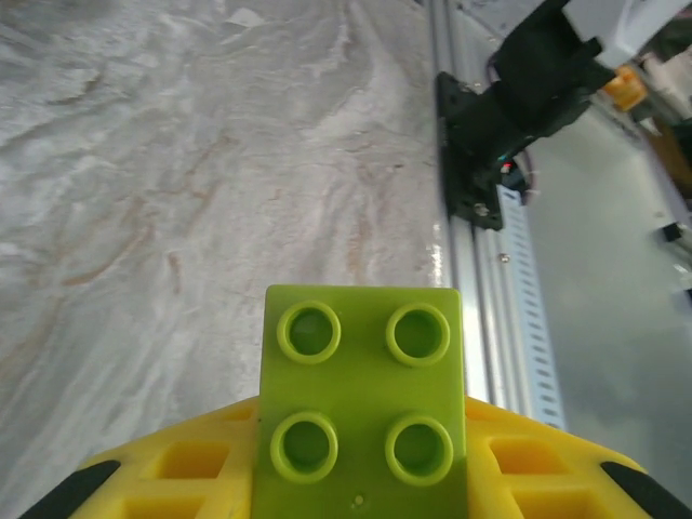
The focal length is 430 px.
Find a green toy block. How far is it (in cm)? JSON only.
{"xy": [361, 386], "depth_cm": 6.3}
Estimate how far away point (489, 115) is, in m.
0.398
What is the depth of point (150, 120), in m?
0.255
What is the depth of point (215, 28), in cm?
32.1
